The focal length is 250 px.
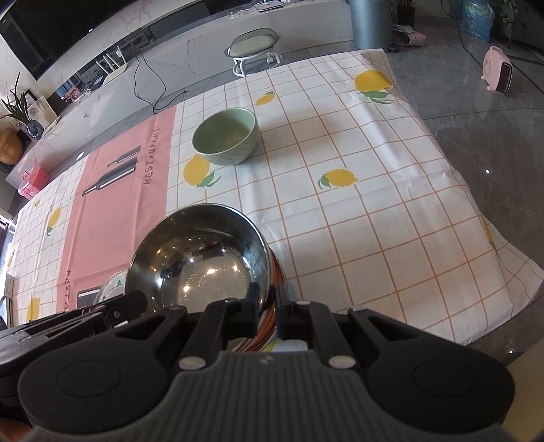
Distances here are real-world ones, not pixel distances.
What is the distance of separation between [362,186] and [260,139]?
17.1 centimetres

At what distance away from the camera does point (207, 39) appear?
1.08 meters

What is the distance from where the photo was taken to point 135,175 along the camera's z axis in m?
0.42

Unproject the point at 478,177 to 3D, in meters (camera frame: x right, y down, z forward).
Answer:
(0.707, -0.173, 0.628)

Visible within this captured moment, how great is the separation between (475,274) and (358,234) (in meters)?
0.15

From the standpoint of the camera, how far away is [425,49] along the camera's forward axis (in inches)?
39.11

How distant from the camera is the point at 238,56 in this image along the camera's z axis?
3.322 ft

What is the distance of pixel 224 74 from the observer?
127.3 cm

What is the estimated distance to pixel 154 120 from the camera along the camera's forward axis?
50.1 centimetres

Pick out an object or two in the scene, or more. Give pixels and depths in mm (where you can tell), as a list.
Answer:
- shiny steel bowl [200, 255]: 193 mm
- pale green bowl [226, 136]: 369 mm
- checked lemon-print cloth [340, 221]: 281 mm
- clear beaded glass plate [112, 287]

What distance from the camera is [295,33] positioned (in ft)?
3.65

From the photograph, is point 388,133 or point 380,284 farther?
point 388,133

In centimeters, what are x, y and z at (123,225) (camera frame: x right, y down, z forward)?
(-23.6, -0.7, 37.4)

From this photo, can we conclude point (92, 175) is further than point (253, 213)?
Yes

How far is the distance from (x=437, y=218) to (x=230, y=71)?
143.2 cm

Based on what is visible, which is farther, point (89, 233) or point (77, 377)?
point (89, 233)

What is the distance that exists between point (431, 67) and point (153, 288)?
58.22 inches

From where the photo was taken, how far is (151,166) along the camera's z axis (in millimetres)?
418
